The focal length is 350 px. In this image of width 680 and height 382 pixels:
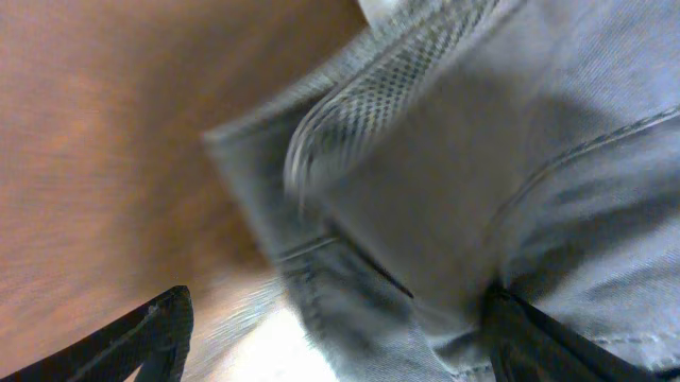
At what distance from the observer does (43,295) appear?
11.1cm

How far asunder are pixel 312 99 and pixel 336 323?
7.2 cm

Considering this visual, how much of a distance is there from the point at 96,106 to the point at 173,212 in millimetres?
40

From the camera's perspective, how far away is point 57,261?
0.110m

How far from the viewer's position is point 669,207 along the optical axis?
0.100 m

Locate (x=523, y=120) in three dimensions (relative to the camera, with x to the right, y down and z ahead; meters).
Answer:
(0.055, -0.020, 0.101)

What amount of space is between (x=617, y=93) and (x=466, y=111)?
0.042 metres

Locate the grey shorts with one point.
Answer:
(478, 159)

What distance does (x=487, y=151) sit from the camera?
103 mm

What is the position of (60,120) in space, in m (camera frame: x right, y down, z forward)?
(-0.086, -0.022, 0.106)

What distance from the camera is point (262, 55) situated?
105mm

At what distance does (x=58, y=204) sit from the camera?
108 mm

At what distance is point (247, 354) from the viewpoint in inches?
4.47

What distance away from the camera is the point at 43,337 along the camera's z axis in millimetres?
112

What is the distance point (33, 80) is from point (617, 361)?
162mm
